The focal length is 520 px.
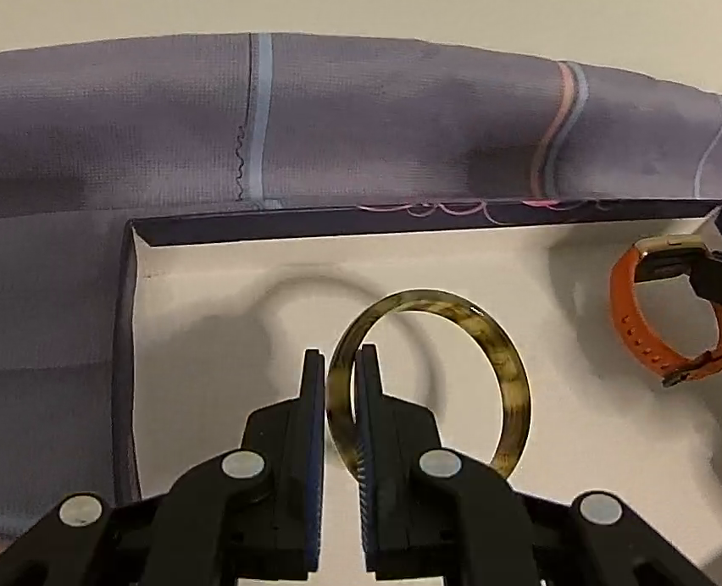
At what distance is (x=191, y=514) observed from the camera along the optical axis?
64 millimetres

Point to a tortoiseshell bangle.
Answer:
(507, 372)

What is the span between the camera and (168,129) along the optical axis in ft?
0.682

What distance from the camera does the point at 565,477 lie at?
6.73 inches

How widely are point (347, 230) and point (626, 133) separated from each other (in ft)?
0.705

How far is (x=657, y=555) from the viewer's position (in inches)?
2.19

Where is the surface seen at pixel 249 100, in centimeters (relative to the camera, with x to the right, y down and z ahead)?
(-4.8, -8.3, 21.1)

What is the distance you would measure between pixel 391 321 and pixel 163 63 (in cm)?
14.2

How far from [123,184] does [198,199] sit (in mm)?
38

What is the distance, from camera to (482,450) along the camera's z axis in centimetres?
17.0

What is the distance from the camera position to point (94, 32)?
18.3 cm

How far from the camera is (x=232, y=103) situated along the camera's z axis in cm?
21.0

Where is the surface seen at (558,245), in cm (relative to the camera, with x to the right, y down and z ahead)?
(8.9, -2.0, 22.3)

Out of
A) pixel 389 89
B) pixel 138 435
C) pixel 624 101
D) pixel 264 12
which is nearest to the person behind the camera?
pixel 138 435

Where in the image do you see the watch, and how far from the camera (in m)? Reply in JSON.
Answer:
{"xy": [629, 312], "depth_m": 0.184}

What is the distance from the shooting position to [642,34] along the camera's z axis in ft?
0.842

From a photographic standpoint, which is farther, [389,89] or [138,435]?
[389,89]

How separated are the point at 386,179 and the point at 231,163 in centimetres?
7.9

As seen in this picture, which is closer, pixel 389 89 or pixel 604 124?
pixel 389 89
